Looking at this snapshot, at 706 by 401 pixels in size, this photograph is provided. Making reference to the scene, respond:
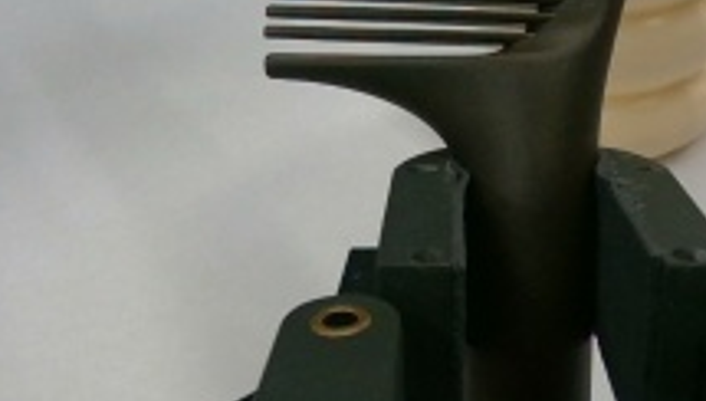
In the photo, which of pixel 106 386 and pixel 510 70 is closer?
pixel 510 70

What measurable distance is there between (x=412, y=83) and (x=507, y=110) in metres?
0.012

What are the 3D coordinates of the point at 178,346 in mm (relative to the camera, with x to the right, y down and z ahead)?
(-56, 48, 247)

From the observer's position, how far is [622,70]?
0.240 meters

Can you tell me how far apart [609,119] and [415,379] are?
0.686 ft

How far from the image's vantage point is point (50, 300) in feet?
0.910

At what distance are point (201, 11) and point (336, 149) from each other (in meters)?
0.186

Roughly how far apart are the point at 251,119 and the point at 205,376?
5.82 inches

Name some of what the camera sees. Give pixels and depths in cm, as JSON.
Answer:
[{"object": "comb", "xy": [527, 80], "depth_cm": 8.1}, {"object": "cup", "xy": [674, 14], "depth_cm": 23.1}]

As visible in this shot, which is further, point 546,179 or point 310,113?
point 310,113

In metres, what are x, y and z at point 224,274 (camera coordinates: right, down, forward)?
(-0.045, 0.027, 0.270)

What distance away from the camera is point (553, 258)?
0.289ft

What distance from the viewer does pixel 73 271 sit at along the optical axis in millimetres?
287

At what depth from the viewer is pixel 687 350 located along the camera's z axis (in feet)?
0.234

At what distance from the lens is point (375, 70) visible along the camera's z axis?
0.277ft

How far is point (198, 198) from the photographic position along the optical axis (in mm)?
308

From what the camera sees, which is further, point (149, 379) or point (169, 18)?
point (169, 18)

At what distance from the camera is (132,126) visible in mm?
364
